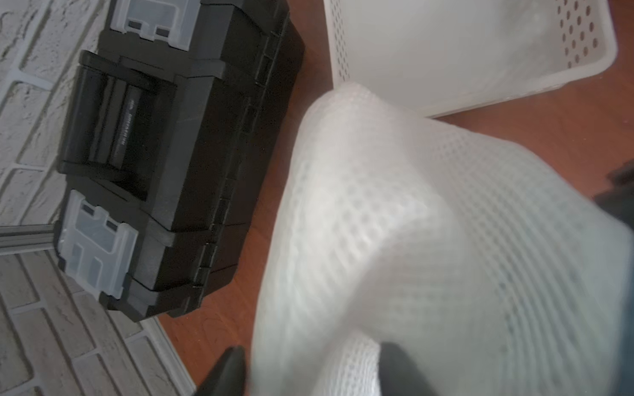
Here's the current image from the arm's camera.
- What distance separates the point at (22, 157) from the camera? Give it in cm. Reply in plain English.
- Close to 54 cm.
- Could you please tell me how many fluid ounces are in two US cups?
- Two US cups contain 16 US fluid ounces.
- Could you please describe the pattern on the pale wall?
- The wall has a brick pattern.
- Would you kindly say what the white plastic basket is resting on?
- The reddish-brown floor.
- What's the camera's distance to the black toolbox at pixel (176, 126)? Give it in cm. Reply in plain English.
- 33 cm, roughly.
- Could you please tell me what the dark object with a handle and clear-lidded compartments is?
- It is a black toolbox.
